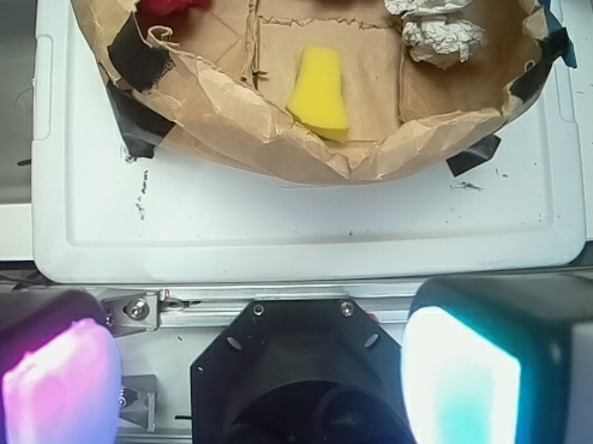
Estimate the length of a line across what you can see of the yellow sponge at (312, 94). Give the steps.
True size ≈ 3.4 cm
Edges: (291, 94), (342, 94)
Apparent size = 342 - 291 = 51 px
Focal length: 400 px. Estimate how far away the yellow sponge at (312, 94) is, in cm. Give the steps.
Distance = focal length × true size / apparent size = 400 × 3.4 / 51 = 26.7 cm
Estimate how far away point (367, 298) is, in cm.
28.0
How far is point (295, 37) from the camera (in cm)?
29.1
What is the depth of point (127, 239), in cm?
29.1
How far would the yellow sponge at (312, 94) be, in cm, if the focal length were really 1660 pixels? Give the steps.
Distance = focal length × true size / apparent size = 1660 × 3.4 / 51 = 110.7 cm
